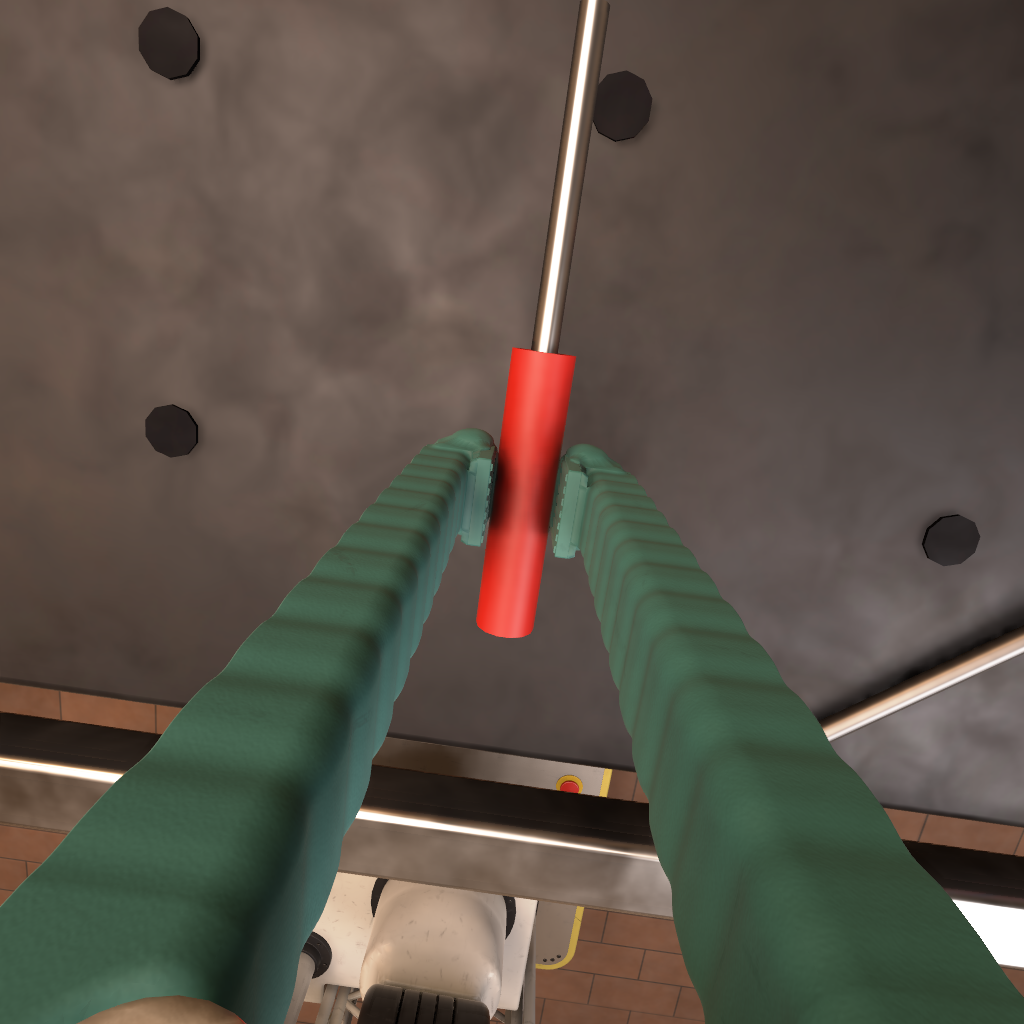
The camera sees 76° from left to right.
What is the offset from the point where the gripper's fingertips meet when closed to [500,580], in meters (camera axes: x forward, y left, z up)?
(-0.003, 0.011, -0.041)

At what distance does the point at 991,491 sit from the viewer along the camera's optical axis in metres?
0.433

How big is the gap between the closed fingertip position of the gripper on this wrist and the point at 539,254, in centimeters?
18.1

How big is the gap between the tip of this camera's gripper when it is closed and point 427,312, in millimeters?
173

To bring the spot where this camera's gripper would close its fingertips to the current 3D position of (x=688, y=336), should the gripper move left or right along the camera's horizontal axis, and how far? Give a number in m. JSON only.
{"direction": "right", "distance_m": 0.106}

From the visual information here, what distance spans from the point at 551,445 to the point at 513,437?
0.055 ft

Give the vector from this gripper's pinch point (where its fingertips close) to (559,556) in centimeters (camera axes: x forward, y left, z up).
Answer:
(-2.7, -1.4, -2.8)

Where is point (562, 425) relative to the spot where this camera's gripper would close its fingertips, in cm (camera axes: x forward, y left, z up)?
(-1.6, -1.6, 2.8)

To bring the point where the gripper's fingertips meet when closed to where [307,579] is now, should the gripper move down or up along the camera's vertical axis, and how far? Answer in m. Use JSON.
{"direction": "down", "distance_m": 0.023}

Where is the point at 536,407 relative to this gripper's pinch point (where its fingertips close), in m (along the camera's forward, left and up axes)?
(-0.024, -0.005, 0.034)

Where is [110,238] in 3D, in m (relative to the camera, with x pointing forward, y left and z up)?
(0.413, 0.252, 0.171)

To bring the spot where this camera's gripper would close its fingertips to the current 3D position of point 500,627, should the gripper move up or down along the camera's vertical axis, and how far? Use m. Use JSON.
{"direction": "down", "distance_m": 0.063}

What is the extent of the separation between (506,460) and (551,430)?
0.078ft

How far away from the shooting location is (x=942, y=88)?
14.68 inches

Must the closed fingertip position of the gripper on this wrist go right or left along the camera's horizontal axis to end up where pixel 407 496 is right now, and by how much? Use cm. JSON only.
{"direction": "left", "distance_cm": 3.8}

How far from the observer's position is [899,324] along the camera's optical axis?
1.336 feet

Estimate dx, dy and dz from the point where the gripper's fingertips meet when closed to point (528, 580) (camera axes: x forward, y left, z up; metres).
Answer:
(-0.002, -0.002, -0.041)

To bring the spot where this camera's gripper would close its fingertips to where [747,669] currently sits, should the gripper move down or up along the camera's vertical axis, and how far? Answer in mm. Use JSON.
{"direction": "down", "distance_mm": 39}

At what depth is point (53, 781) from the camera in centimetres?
45.8

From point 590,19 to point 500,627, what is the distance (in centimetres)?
24.8
